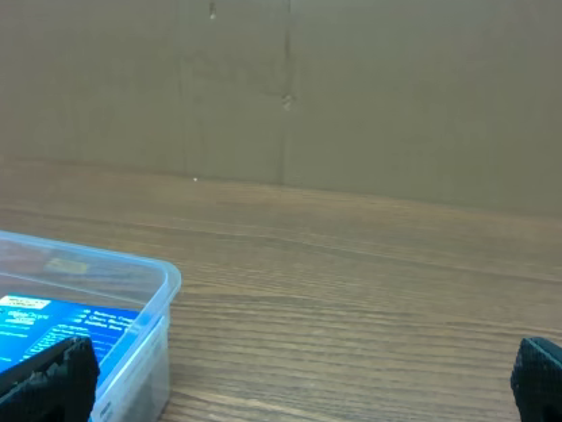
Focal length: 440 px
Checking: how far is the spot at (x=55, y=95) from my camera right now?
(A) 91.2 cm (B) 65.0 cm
(B)
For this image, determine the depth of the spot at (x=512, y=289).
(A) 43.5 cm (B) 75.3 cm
(A)
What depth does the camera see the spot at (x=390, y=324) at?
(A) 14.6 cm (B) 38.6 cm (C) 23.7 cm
(B)
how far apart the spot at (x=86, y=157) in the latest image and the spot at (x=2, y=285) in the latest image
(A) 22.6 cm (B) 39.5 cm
(B)
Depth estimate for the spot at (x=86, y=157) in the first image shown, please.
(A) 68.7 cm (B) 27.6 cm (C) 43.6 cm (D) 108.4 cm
(A)
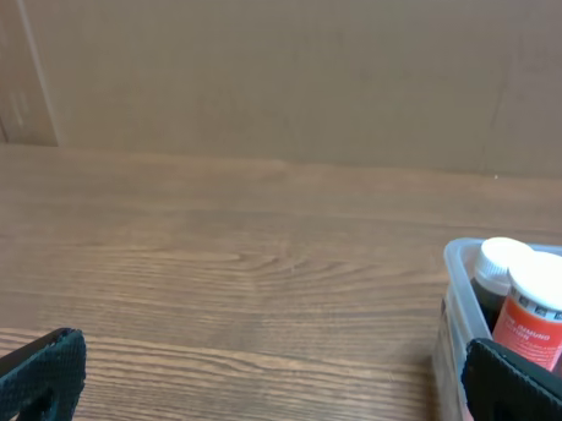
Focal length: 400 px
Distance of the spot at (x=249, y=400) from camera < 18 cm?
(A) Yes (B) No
(B)
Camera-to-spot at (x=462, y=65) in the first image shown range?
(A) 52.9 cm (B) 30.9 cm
(A)
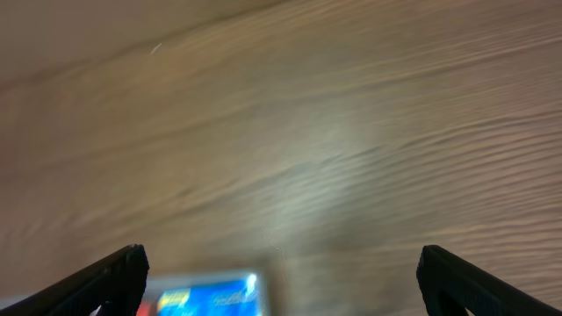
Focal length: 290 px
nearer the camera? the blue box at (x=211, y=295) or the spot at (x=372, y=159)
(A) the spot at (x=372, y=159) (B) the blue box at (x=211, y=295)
(B)
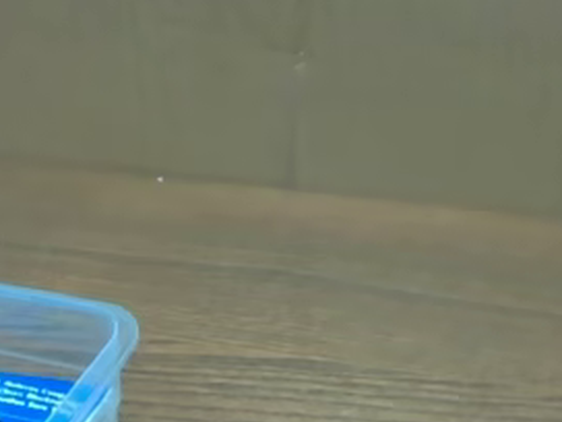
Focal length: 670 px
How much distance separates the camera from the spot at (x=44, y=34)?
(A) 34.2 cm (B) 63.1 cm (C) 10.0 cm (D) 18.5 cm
(B)
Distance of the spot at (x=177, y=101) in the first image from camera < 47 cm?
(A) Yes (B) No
(B)
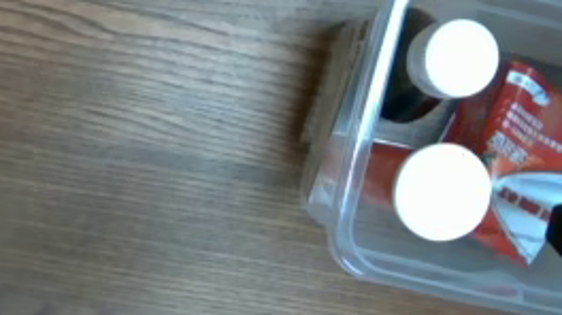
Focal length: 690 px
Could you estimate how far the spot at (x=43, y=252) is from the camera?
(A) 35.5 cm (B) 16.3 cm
(A)
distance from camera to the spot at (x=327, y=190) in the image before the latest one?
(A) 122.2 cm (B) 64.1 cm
(B)
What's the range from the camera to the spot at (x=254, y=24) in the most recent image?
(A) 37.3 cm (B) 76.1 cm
(A)
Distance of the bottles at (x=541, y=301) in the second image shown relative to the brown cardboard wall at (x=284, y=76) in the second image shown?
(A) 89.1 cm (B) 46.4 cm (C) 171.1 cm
(B)
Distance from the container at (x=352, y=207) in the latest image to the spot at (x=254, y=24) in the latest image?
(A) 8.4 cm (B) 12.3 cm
(B)
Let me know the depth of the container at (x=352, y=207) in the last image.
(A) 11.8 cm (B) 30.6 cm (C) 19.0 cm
(B)
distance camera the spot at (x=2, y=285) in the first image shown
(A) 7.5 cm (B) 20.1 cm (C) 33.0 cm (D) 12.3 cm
(C)
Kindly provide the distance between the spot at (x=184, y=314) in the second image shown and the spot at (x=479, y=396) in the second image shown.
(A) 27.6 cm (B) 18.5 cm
(A)
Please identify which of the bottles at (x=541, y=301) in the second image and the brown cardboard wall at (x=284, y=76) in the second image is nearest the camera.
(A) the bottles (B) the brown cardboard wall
(A)
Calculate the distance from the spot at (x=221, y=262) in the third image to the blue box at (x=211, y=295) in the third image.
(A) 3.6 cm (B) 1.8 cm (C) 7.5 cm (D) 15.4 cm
(C)
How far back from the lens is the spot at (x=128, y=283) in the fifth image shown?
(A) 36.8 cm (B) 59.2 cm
(A)
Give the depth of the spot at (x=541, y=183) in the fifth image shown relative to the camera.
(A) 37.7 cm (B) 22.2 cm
(A)
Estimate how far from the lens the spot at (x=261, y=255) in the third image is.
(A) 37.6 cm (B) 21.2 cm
(A)
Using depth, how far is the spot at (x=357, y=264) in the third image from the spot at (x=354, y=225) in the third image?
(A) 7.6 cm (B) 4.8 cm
(B)
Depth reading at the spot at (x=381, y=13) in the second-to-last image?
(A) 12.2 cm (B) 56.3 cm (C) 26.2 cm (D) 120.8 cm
(B)
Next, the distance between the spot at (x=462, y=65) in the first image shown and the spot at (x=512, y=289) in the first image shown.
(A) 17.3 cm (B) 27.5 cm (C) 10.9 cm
(B)
